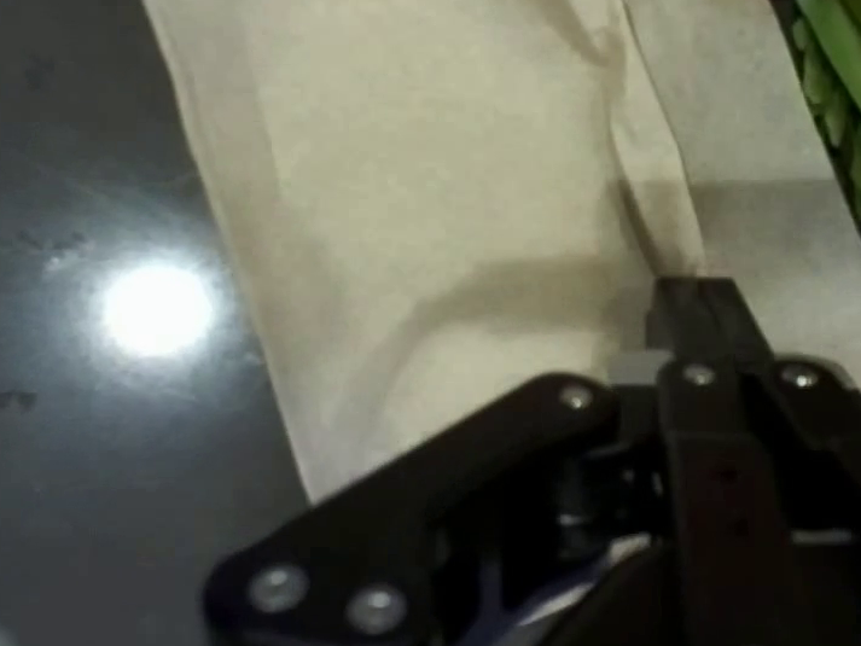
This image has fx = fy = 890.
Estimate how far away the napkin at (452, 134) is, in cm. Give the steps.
Physical size: about 11.7 cm
Opposite edges: (214, 214), (779, 26)
Size in pixels = sqrt((779 - 214)^2 + (214 - 26)^2) = 595 px
Depth = focal length * physical size / size in pixels = 890 * 11.7 / 595 = 17.5 cm
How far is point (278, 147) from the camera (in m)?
0.18
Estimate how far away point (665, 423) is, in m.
0.11
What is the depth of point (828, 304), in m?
0.18
